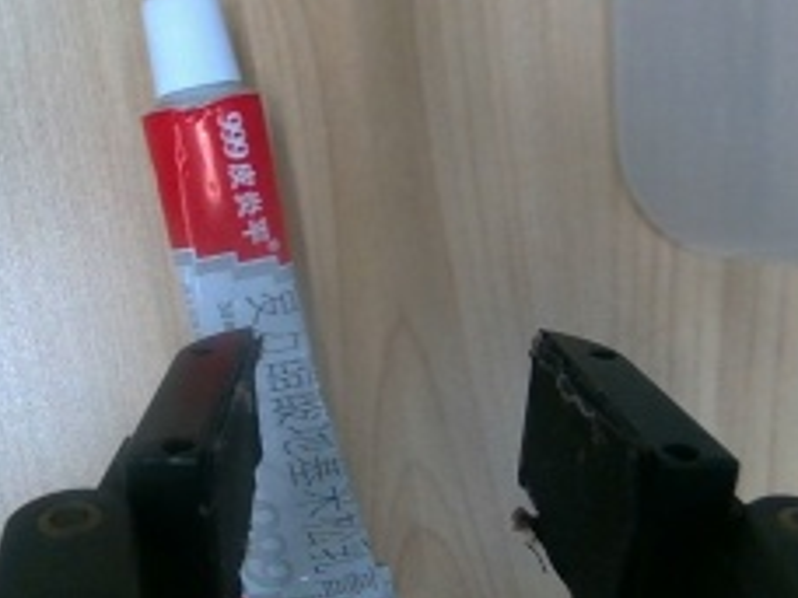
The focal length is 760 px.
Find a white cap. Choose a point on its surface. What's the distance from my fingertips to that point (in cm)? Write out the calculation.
Where the fingertips would meet: at (377, 404), depth ≈ 11.2 cm
White cap: at (190, 43), depth ≈ 12.6 cm
Ahead = object depth − fingertip depth = 12.6 − 11.2 = 1.4 cm
Right of the fingertips ≈ -3.0 cm
Down from the fingertips ≈ -5.9 cm
Straight-line distance = √(ahead² + right² + down²) = √(1.4² + (-3.0)² + (-5.9)²) = 6.8 cm
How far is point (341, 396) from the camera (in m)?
0.159
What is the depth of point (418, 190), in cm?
15.2
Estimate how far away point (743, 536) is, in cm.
6.9
